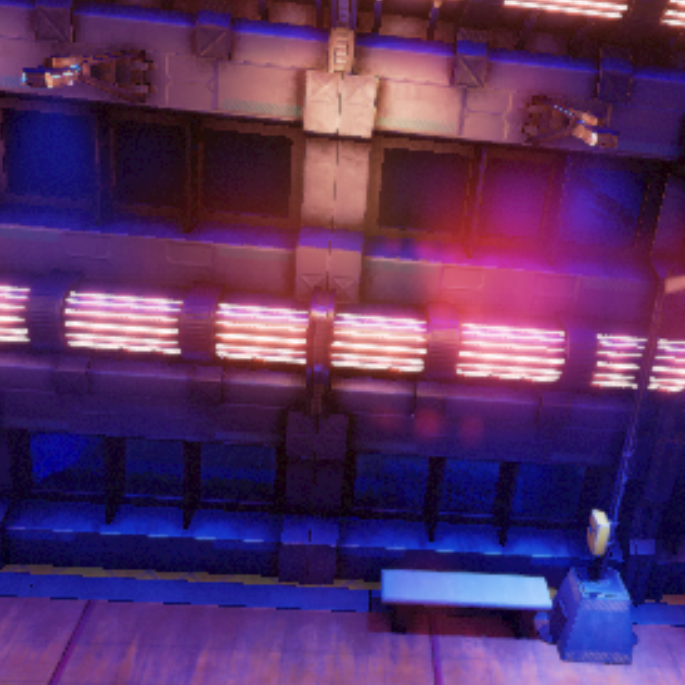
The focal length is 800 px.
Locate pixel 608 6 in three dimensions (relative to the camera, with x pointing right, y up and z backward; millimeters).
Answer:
(3064, 3862, -8821)

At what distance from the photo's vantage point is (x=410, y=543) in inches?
502

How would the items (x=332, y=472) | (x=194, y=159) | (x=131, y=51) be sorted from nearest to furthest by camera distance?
(x=131, y=51) → (x=194, y=159) → (x=332, y=472)

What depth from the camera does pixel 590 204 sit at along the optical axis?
36.7ft

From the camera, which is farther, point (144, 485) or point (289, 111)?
point (144, 485)

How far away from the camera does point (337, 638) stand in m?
11.8

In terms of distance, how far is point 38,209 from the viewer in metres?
11.3

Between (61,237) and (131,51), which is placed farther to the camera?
(61,237)

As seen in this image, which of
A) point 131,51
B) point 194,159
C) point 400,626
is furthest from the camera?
point 400,626

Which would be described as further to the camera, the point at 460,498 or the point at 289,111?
the point at 460,498

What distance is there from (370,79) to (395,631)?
7.76 meters

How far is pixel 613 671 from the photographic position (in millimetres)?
11331

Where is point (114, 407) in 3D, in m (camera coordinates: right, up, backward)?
(-3.18, -0.90, -11.89)

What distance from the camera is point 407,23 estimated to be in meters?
9.86

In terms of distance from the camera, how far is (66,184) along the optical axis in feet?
37.4

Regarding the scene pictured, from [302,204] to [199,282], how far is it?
5.71 feet

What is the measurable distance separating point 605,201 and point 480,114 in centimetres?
246

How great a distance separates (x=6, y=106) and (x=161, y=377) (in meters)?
4.07

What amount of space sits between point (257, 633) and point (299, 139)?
6.99m

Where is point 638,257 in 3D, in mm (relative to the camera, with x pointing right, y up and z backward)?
(4338, 1257, -11263)

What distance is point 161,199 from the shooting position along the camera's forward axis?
1142 centimetres

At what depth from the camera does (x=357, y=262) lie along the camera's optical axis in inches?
424

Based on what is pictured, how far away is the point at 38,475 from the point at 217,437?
3197mm
